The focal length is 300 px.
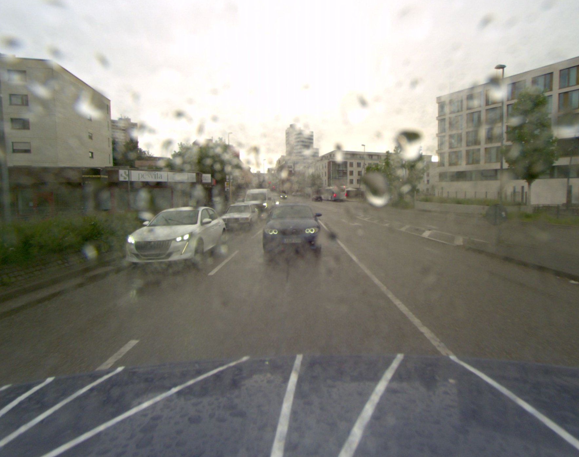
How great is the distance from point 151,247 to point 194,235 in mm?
1062

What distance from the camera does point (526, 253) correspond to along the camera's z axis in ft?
24.7

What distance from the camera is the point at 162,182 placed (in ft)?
81.3

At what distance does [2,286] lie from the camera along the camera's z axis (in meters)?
5.97

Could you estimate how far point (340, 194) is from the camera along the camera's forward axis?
6087 cm

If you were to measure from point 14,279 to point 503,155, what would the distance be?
22.9m

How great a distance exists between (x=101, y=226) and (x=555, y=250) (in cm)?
1347

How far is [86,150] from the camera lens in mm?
42058

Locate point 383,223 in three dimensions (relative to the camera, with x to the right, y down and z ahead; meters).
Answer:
(5.61, -0.31, 17.47)

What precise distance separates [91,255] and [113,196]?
1682 centimetres

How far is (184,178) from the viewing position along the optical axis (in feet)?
86.3

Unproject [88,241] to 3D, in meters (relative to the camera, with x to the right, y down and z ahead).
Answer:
(-5.57, 0.32, 8.59)

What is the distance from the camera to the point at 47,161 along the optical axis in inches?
1400

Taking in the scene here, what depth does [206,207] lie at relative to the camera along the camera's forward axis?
136ft

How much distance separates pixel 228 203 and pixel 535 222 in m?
41.4

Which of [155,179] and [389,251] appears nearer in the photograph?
[389,251]

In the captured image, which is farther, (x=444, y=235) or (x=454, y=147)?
(x=454, y=147)

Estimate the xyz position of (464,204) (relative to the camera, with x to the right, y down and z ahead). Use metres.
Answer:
(13.79, -1.92, 22.81)

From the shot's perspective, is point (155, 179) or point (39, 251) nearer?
point (39, 251)

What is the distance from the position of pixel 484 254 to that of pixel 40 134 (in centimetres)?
4501

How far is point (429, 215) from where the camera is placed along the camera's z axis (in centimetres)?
2218

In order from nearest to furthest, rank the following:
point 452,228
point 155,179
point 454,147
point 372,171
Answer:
point 452,228 → point 155,179 → point 372,171 → point 454,147

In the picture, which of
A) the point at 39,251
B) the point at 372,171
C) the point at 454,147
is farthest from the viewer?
the point at 454,147
